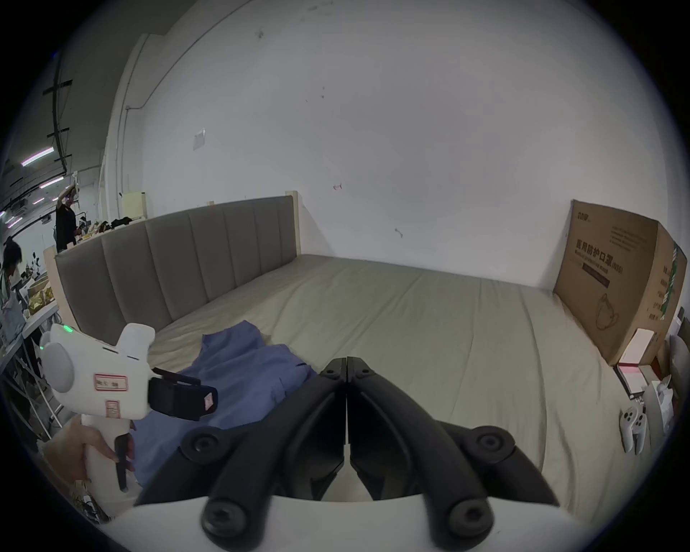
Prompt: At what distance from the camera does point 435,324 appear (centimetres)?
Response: 54.5 cm

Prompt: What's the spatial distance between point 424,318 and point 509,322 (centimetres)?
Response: 30.8 cm

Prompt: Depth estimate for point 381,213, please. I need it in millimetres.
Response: 973 mm

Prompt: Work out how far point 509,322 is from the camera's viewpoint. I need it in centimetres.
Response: 52.2 cm

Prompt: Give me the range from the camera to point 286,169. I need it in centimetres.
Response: 107.1 cm

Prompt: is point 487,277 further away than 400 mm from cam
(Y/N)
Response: Y

